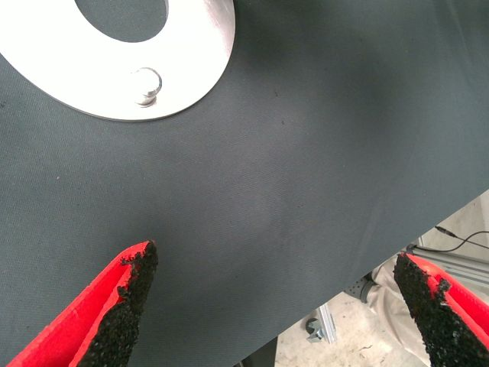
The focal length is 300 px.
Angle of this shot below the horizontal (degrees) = 64°
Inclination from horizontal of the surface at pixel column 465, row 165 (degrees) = 0°
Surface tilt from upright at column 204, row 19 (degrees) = 87°
